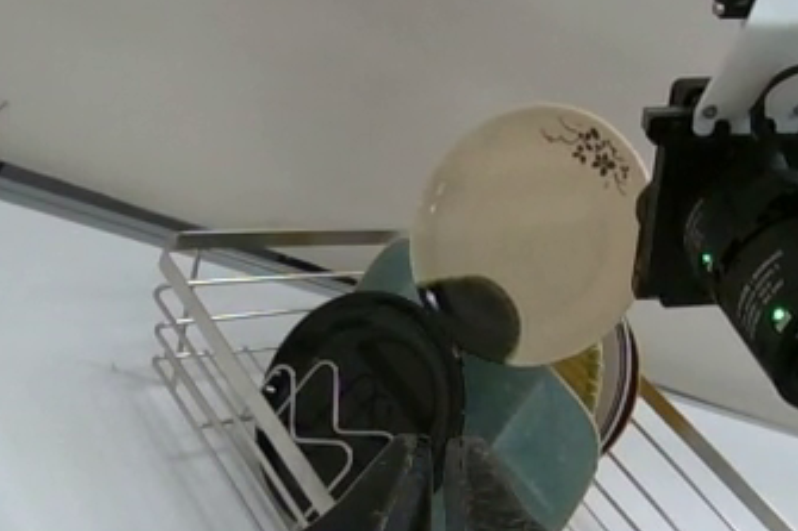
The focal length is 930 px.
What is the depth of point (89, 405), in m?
0.576
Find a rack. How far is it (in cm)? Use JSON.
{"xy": [672, 527], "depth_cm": 73.9}
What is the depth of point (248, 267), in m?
0.768
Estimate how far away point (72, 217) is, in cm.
71.5
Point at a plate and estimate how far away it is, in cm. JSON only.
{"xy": [525, 229], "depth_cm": 54.3}
